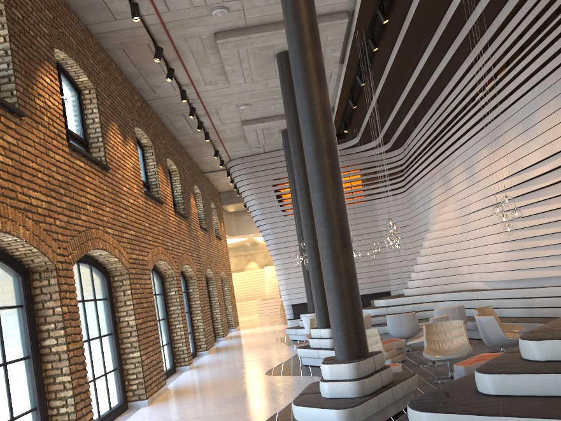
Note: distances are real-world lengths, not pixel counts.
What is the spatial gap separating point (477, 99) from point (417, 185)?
216 inches

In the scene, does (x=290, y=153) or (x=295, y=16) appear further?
(x=290, y=153)

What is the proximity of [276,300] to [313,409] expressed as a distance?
25821 mm

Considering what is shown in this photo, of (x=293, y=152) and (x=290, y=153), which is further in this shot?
(x=290, y=153)

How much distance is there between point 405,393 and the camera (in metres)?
6.20

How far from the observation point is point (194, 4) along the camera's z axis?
9075mm

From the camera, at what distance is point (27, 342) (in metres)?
6.03

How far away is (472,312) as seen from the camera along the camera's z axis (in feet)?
38.0

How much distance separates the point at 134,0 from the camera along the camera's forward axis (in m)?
8.68

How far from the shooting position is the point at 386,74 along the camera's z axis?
12535 mm

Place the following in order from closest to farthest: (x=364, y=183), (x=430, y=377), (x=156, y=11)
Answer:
(x=430, y=377)
(x=156, y=11)
(x=364, y=183)

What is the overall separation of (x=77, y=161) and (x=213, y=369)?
6.29 metres

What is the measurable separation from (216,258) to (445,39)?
487 inches

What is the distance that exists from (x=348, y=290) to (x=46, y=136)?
3992 millimetres

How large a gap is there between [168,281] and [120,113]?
420cm

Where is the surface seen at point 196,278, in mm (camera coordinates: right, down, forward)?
(-2374, 1904, 15708)

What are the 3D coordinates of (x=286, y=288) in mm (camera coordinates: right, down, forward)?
(199, 2713, 19293)

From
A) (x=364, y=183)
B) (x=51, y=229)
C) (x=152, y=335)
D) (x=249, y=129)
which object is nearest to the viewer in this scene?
(x=51, y=229)

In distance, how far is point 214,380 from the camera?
10.5 m

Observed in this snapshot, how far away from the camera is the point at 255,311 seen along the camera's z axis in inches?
1443

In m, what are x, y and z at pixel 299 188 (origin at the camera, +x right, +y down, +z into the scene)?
(0.36, -0.40, 10.73)

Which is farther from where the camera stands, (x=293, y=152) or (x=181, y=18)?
(x=293, y=152)

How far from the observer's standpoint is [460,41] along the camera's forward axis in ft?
34.1
